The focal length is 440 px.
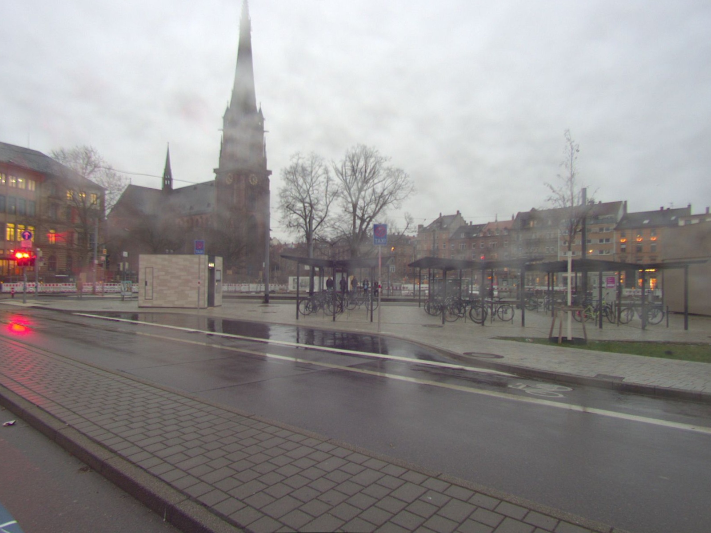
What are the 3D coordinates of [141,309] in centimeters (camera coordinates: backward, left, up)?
(-2279, 1136, -222)

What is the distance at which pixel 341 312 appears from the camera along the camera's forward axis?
870 inches

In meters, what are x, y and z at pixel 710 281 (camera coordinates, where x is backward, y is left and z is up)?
(-22.91, -17.19, -0.70)

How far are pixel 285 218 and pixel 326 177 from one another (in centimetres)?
968

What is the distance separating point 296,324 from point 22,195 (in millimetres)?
79272

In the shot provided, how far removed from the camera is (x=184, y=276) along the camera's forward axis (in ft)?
74.6

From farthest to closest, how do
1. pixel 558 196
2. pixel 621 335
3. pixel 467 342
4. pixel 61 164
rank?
pixel 61 164
pixel 621 335
pixel 558 196
pixel 467 342

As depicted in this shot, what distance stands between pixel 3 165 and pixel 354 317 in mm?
75865

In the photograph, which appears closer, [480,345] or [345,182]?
[480,345]

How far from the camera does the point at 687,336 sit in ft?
50.6

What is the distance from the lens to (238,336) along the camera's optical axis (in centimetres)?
1238

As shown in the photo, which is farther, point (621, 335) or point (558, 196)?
point (621, 335)

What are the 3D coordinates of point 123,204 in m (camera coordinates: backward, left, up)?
(-63.82, 34.69, 9.06)

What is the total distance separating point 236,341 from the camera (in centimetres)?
1121

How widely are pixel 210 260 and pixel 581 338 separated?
17.6m

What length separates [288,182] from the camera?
64516 mm

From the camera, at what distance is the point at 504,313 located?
19370mm

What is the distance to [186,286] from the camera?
2273 centimetres

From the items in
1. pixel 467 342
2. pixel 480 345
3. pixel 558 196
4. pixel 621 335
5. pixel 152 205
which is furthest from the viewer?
pixel 152 205

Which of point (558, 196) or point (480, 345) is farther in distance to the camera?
point (558, 196)

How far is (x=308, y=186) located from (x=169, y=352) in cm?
4839

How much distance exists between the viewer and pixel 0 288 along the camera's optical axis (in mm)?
56442

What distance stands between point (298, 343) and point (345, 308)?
20.5ft
